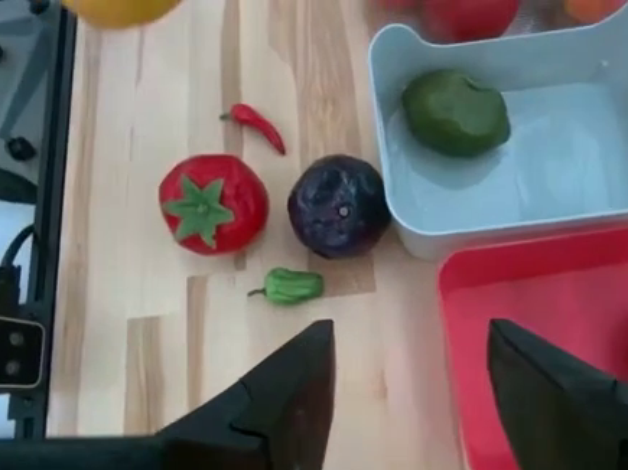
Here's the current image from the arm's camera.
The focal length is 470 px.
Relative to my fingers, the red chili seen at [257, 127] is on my left.
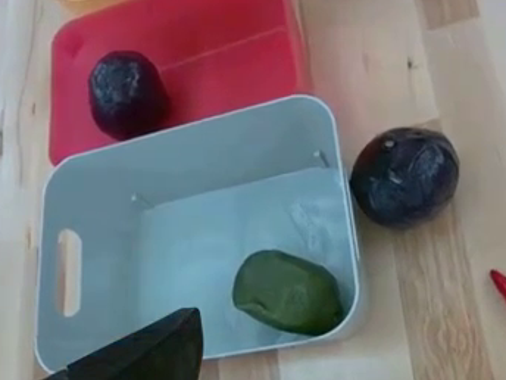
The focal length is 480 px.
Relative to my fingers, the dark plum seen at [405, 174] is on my right.
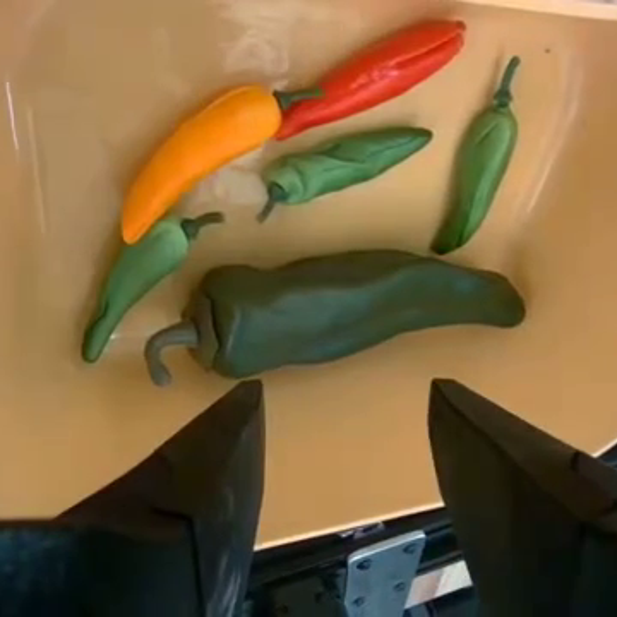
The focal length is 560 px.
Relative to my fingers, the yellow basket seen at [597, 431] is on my right.
